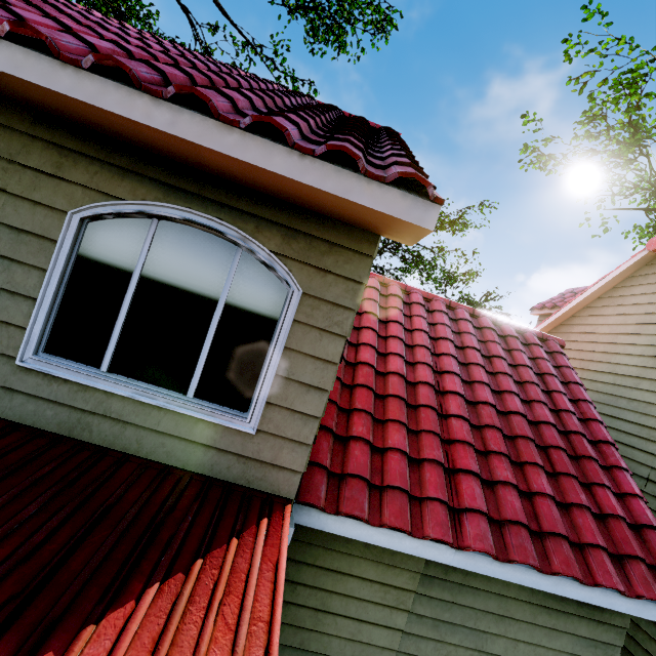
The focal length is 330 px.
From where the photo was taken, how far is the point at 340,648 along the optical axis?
13.2 ft

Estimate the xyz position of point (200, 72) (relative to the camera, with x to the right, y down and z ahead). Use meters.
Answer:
(-1.27, -2.55, 3.27)

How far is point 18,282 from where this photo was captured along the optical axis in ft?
8.71

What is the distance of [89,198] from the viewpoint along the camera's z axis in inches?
107

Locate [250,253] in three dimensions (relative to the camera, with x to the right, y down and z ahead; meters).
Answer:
(-0.67, -0.65, 2.86)

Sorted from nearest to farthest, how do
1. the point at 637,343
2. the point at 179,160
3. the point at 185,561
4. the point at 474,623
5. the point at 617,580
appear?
1. the point at 185,561
2. the point at 179,160
3. the point at 617,580
4. the point at 474,623
5. the point at 637,343

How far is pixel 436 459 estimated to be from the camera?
421 centimetres

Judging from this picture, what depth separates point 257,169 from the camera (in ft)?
7.93

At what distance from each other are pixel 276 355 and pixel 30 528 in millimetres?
1840

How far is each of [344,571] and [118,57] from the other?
17.7ft

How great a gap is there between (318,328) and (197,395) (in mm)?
1198

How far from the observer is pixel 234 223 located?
2812 millimetres

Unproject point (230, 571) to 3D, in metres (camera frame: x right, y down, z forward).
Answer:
(-0.61, 1.52, 2.05)

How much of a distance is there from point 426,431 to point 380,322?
2185 millimetres

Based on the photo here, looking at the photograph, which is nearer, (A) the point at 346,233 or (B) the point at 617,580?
(A) the point at 346,233

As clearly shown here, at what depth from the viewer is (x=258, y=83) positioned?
15.3 feet

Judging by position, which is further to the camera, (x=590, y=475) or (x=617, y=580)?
(x=590, y=475)

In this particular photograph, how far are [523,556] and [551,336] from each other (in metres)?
5.20

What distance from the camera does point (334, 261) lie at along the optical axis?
2.89 m

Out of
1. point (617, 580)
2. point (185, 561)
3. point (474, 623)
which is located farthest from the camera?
point (474, 623)

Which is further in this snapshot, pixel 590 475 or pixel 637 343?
pixel 637 343

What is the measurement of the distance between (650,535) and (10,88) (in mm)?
8336

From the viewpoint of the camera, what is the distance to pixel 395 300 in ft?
21.3
